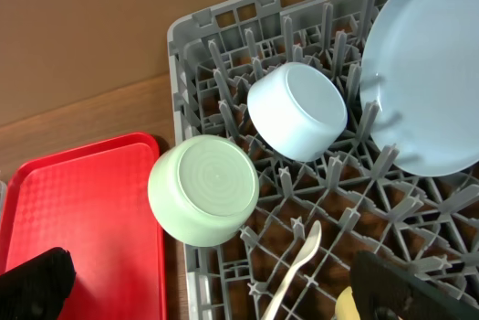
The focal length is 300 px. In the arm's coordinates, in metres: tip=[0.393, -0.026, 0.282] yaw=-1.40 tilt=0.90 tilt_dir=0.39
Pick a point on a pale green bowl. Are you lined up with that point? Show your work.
Pale green bowl: at (203, 184)
Spot straight below the gripper: (275, 286)
Offset right in the image ≈ -0.050 m
Offset up in the image ≈ 0.086 m
Image right, in the arm's axes = (cos(yaw), sin(yaw)) = (cos(-1.40), sin(-1.40)) = (0.170, -0.985)
Image up, in the arm's axes = (-sin(yaw), cos(yaw)) = (0.985, 0.170)
Move = offset right × image right + offset up × image up = -0.050 × (0.170, -0.985) + 0.086 × (0.985, 0.170) = (0.076, 0.064) m
Goal = tip + move = (0.393, -0.026) + (0.076, 0.064) = (0.469, 0.038) m
Length of the move = √(0.076² + 0.064²) = 0.099 m
Lined up (within 0.02 m)? 0.099 ≥ 0.02, so no
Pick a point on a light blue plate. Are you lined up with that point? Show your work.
Light blue plate: at (432, 78)
Spot straight below the gripper: (275, 286)
Offset right in the image ≈ 0.178 m
Offset up in the image ≈ 0.185 m
Image right, in the arm's axes = (cos(yaw), sin(yaw)) = (cos(-1.40), sin(-1.40)) = (0.170, -0.985)
Image up, in the arm's axes = (-sin(yaw), cos(yaw)) = (0.985, 0.170)
Move = offset right × image right + offset up × image up = 0.178 × (0.170, -0.985) + 0.185 × (0.985, 0.170) = (0.212, -0.144) m
Goal = tip + move = (0.393, -0.026) + (0.212, -0.144) = (0.605, -0.170) m
Length of the move = √(0.212² + (-0.144)²) = 0.256 m
Lined up (within 0.02 m)? 0.256 ≥ 0.02, so no
